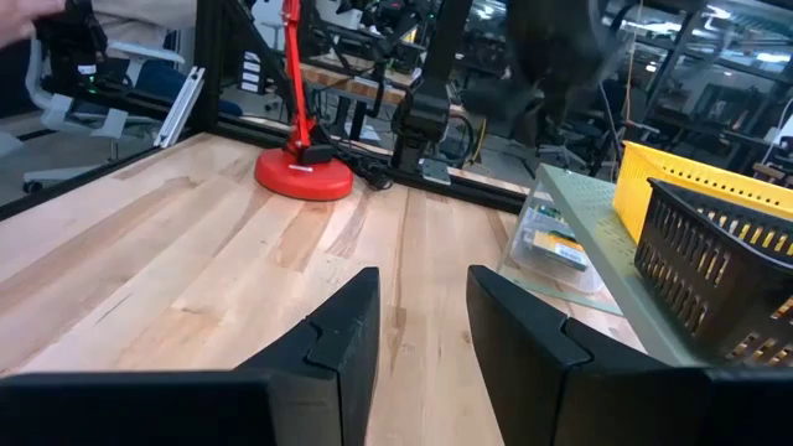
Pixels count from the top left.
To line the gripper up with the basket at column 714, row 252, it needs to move 13 centimetres to the right.
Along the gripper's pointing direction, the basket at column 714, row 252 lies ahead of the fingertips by 6 centimetres.
